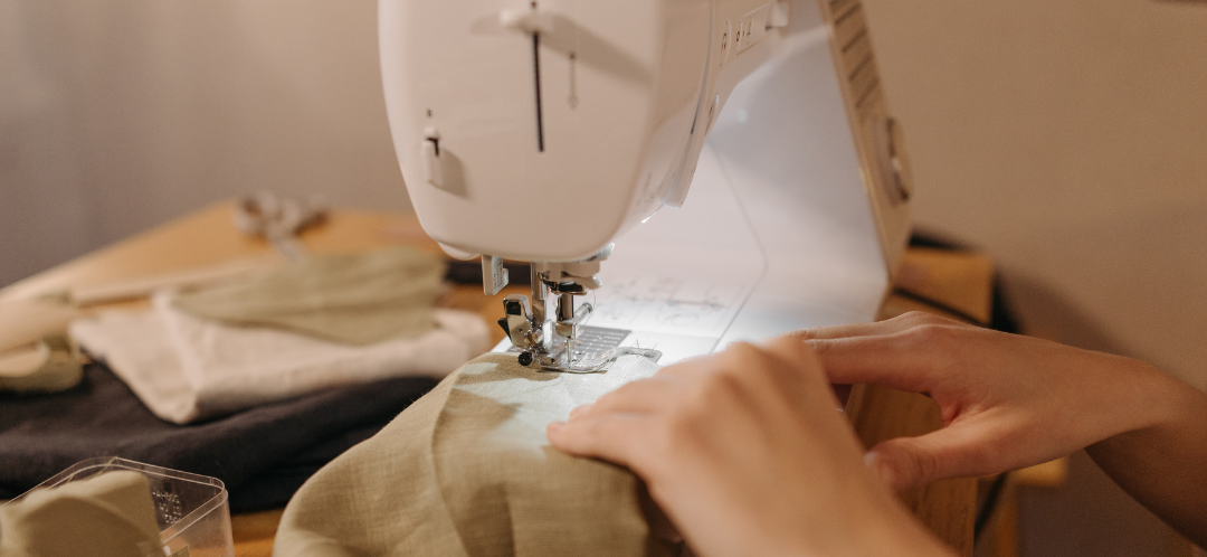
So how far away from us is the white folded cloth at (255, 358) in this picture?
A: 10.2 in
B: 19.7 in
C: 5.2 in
B: 19.7 in
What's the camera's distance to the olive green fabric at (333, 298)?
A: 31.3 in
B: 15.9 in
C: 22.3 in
C: 22.3 in
